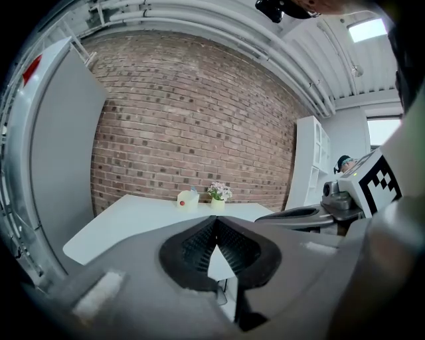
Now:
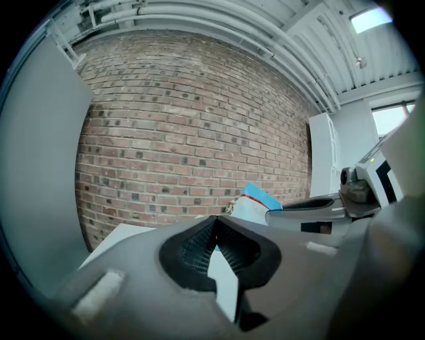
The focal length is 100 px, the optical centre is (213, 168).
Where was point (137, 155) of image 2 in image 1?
[143, 143]
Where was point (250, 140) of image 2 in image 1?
[233, 136]
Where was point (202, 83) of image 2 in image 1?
[196, 87]
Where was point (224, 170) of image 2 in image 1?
[208, 159]
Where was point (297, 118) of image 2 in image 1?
[285, 119]
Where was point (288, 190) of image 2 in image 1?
[267, 182]
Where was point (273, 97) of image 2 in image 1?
[262, 99]
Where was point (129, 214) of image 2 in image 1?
[133, 187]
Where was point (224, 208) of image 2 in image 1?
[207, 188]
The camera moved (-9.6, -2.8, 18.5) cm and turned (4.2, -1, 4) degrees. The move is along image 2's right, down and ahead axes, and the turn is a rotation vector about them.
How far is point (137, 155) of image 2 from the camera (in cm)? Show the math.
In image 1: (143, 143)
Lens distortion: too large to triangulate
Depth ≈ 45.3 cm
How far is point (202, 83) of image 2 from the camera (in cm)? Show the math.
In image 1: (196, 87)
Lens distortion: too large to triangulate
Depth ≈ 55.7 cm
